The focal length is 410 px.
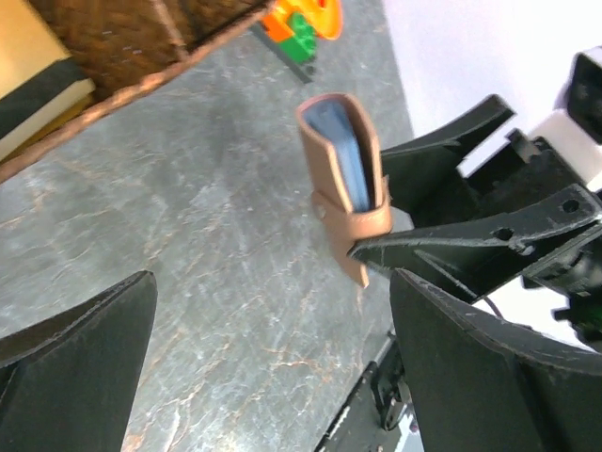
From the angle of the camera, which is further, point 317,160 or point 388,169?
point 388,169

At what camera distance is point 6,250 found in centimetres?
18.0

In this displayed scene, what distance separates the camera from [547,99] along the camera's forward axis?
625 mm

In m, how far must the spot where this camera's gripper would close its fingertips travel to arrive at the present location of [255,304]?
0.179

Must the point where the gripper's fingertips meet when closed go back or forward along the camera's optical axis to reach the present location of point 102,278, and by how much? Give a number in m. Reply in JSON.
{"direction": "forward", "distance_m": 0.070}

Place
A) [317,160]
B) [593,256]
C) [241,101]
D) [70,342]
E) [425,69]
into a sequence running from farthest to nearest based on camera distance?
[425,69]
[241,101]
[593,256]
[317,160]
[70,342]

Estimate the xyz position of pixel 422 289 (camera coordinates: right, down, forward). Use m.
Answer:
(0.035, 0.018, 0.119)

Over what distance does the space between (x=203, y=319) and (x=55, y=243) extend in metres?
0.110

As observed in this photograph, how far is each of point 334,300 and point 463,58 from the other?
47.1 centimetres

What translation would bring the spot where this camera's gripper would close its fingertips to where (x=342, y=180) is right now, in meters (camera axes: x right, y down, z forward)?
(0.032, -0.043, 0.064)

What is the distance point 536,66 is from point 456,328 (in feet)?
2.167

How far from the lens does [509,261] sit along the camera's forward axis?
8.88 inches

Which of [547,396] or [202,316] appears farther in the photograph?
[202,316]

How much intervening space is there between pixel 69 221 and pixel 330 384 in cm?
29.0

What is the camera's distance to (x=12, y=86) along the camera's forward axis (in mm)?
176

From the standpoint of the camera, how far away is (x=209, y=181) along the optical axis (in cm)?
29.4

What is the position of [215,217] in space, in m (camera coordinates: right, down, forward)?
(-0.063, -0.007, 0.296)

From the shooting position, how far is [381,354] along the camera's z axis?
50.1 centimetres

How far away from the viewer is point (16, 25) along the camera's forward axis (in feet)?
0.589

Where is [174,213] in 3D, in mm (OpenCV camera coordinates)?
(-84, -8, 265)

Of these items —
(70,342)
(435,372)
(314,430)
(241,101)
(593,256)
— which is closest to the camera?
(70,342)

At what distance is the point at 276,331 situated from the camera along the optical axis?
1.107ft

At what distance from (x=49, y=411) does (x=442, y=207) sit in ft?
0.868

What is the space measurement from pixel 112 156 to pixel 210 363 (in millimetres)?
149

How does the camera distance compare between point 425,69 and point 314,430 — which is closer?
point 314,430

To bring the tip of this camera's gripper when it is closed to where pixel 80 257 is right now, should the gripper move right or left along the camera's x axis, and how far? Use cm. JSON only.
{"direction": "left", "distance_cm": 10.7}

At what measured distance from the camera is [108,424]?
104 millimetres
